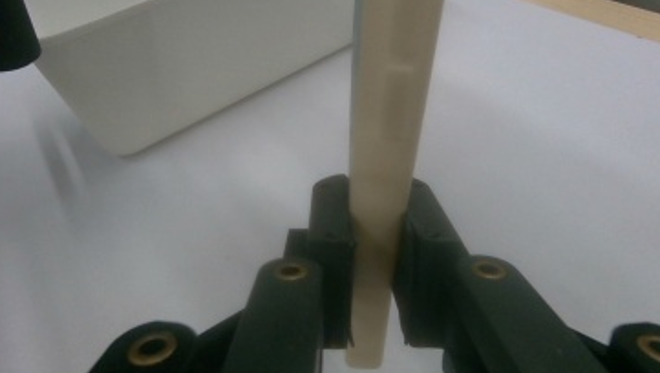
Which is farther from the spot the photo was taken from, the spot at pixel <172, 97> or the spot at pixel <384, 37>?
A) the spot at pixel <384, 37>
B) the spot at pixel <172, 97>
B)
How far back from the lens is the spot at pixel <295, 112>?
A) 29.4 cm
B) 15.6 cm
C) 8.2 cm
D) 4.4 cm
A)
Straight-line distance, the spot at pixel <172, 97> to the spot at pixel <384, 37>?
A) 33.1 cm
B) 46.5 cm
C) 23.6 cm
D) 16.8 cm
C)
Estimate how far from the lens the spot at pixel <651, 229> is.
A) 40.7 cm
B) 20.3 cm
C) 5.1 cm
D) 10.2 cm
B)
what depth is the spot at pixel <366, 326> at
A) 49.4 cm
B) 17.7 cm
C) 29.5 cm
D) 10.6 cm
D)
